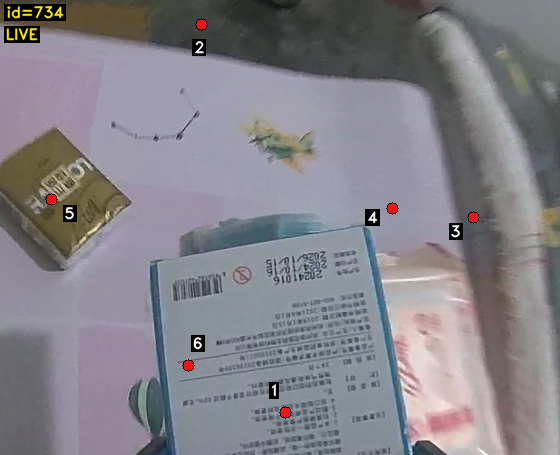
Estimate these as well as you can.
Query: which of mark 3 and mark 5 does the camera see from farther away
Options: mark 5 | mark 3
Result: mark 3
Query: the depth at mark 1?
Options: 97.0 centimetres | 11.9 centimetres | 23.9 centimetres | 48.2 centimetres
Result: 11.9 centimetres
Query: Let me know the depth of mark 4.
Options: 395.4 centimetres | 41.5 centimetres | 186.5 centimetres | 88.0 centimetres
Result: 41.5 centimetres
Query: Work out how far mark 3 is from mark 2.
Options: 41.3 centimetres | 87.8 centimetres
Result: 87.8 centimetres
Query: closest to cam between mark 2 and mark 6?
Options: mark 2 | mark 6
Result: mark 6
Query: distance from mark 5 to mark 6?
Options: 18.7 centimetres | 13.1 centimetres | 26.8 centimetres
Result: 18.7 centimetres
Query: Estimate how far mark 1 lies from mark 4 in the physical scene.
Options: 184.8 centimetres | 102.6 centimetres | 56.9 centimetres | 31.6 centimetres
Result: 31.6 centimetres
